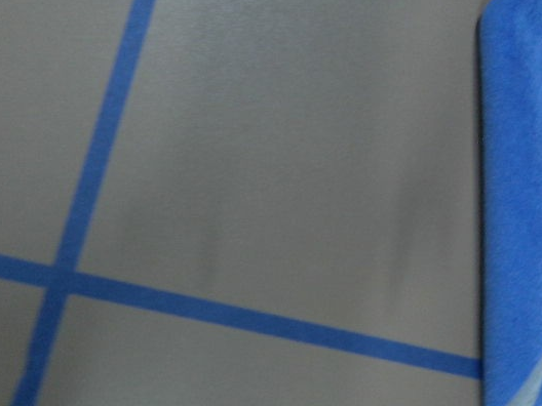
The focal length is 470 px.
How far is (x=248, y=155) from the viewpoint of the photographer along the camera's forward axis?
0.223 m

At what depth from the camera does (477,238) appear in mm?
252

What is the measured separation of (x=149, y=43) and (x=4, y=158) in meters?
0.079

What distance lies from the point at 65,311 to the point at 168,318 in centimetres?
4.3

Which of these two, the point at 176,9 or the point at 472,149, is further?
the point at 472,149

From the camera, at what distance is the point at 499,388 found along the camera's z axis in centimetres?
25.0

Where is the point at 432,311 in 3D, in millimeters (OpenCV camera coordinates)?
(82, 55, 241)

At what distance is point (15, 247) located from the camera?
195 mm

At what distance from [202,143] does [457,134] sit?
13.4cm

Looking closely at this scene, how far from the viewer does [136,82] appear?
0.212m

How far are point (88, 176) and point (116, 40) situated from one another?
62 mm

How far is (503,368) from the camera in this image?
0.251m

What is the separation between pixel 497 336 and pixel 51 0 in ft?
0.889

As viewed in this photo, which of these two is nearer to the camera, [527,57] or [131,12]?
[131,12]

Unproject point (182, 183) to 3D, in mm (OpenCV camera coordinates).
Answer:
(-40, -9, 214)

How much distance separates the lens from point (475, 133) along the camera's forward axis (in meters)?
0.254

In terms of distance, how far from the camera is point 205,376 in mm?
213

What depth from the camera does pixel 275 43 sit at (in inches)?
9.02

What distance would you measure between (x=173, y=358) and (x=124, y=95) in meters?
0.118

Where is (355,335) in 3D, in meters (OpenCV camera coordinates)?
(0.041, 0.065, 0.231)

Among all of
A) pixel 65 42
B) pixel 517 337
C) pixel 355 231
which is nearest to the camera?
pixel 65 42

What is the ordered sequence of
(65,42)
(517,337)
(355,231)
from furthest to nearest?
1. (517,337)
2. (355,231)
3. (65,42)

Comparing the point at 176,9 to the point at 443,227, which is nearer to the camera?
the point at 176,9
